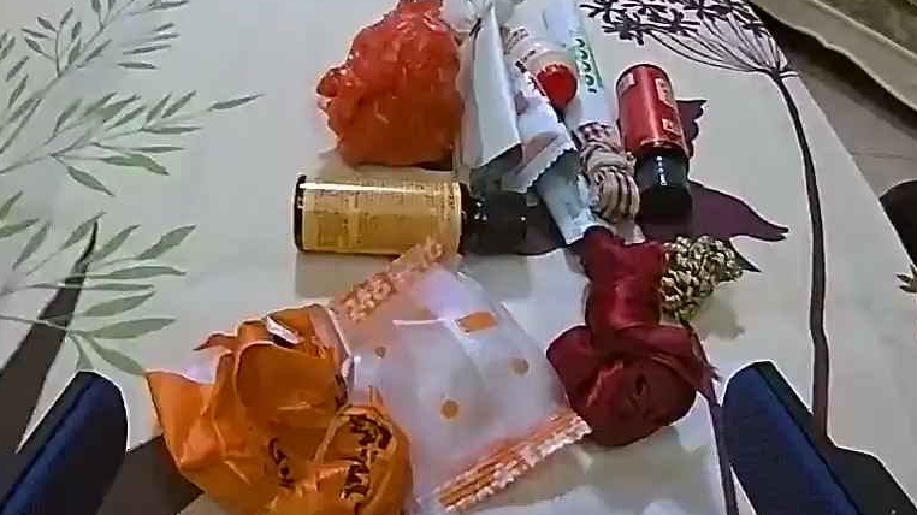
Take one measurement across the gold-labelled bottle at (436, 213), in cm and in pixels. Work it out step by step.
Physical size ≈ 7.2 cm
Endpoints: (294, 213), (526, 213)
Apparent size = 526 - 294 = 232 px
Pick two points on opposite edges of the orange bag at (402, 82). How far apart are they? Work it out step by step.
Physical size ≈ 4.9 cm
Endpoints: (317, 89), (457, 78)
Apparent size = sqrt((457 - 317)^2 + (89 - 78)^2) = 140 px
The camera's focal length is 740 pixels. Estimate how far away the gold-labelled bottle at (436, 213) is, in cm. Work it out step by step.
Distance = focal length * physical size / apparent size = 740 * 7.2 / 232 = 23.0 cm
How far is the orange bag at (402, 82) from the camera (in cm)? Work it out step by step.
Distance = focal length * physical size / apparent size = 740 * 4.9 / 140 = 25.9 cm
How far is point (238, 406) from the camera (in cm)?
16.2
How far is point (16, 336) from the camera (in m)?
0.200
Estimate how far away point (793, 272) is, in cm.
23.8
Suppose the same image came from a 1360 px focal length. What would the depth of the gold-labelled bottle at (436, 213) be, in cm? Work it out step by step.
Distance = focal length * physical size / apparent size = 1360 * 7.2 / 232 = 42.2 cm
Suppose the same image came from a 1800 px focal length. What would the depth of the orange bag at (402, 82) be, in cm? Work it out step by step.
Distance = focal length * physical size / apparent size = 1800 * 4.9 / 140 = 63.0 cm
